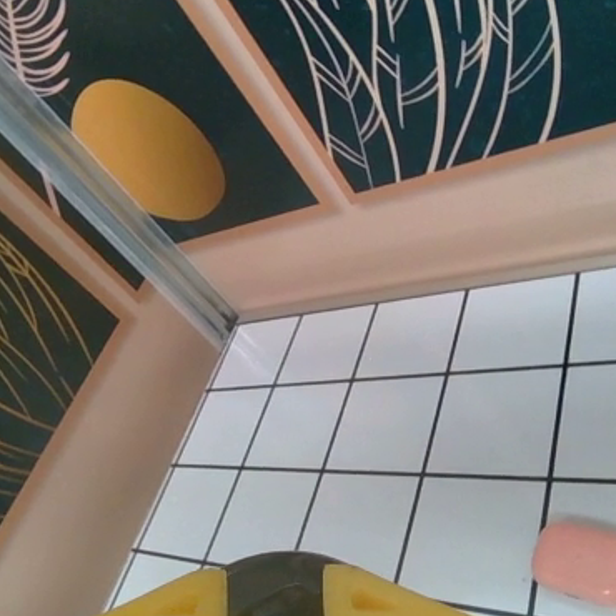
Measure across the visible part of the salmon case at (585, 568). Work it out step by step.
Physical size ~ 4.9 cm
Edge pixels: (578, 598), (597, 522)
Size in pixels = sqrt((597 - 578)**2 + (598 - 522)**2) = 78 px
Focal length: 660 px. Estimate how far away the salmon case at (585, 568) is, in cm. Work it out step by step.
Depth = focal length * physical size / size in pixels = 660 * 4.9 / 78 = 41.5 cm
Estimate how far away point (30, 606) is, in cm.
66.1
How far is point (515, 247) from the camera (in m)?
0.608
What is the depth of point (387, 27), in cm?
48.5
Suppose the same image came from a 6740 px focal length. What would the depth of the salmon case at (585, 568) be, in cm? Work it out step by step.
Depth = focal length * physical size / size in pixels = 6740 * 4.9 / 78 = 423.4 cm
